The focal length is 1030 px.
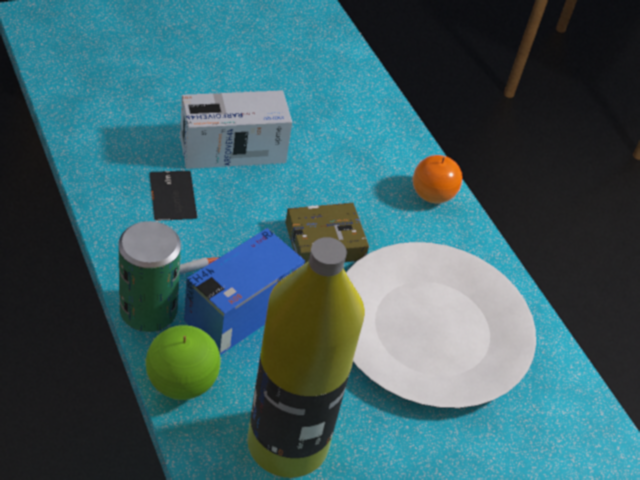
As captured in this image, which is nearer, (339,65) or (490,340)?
(490,340)

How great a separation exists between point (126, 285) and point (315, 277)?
0.315 metres

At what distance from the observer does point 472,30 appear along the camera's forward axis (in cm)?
298.1

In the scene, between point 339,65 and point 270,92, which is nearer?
point 270,92

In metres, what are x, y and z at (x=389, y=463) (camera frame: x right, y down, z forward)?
(0.074, 0.238, 1.098)

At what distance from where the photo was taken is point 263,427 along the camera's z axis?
3.360 feet

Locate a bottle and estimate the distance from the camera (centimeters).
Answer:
(305,363), 91.8 centimeters

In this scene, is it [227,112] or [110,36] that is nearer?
[227,112]

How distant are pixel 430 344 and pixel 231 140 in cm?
37.0

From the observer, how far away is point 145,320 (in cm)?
114.8

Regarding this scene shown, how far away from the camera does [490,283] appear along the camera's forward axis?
4.161 ft

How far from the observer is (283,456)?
3.413 ft

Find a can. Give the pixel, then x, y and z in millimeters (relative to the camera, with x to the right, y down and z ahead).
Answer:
(149,276), at (-180, 39, 1091)

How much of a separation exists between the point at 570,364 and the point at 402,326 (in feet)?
0.669

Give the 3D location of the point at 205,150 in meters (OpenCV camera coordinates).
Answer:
(-0.148, -0.116, 1.331)

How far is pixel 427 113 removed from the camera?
2.708 meters

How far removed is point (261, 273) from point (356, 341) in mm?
242

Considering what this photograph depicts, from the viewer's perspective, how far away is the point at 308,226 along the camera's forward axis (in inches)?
50.07

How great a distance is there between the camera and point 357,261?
4.122ft
